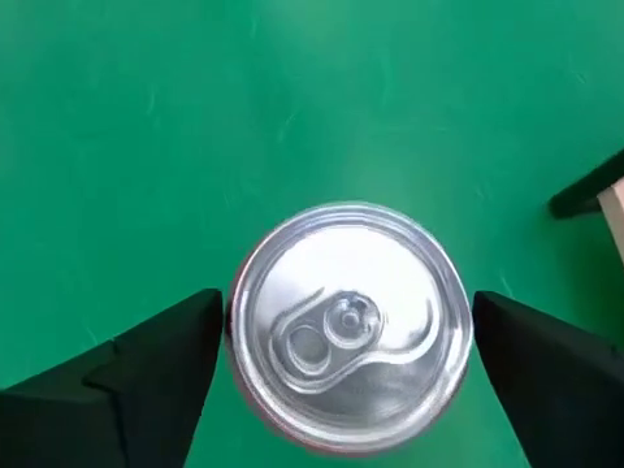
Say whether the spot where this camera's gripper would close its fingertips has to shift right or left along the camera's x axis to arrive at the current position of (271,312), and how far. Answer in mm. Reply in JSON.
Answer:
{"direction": "left", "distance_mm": 19}

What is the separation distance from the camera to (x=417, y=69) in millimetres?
262

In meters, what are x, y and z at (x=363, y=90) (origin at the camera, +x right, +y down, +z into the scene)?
(0.031, -0.088, 0.259)

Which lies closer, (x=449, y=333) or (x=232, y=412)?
(x=449, y=333)

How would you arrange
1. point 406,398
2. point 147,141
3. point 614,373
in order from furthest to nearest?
point 147,141 → point 406,398 → point 614,373

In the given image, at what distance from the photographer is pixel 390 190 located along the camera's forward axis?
0.793ft

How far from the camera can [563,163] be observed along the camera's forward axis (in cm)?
24.5

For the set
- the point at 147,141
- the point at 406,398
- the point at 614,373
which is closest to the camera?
the point at 614,373

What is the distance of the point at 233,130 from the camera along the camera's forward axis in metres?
0.25

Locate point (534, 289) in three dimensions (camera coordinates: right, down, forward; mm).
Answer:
(119, 30, 226)

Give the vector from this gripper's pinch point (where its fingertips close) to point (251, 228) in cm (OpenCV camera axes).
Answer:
(-4.3, -2.2, 12.8)

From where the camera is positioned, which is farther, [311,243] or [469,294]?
[469,294]

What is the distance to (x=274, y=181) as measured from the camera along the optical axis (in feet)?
0.80

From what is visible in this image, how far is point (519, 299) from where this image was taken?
0.23 metres

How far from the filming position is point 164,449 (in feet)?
0.24

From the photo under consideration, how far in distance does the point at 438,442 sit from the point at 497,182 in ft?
0.47

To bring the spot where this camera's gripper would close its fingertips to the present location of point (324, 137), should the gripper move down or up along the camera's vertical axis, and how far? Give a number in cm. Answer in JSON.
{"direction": "up", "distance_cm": 7.6}

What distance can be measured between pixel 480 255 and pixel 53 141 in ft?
0.84

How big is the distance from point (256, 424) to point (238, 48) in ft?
0.72

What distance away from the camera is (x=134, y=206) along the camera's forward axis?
0.790 ft

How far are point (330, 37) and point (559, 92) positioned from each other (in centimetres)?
14.4

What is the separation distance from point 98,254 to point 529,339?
8.71 inches

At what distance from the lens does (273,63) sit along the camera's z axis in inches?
10.42

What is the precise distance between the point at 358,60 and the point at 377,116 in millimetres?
41

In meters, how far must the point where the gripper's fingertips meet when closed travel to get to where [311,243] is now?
0.02

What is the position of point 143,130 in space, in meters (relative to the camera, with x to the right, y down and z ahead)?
(-0.101, -0.062, 0.253)

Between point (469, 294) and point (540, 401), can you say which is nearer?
point (540, 401)
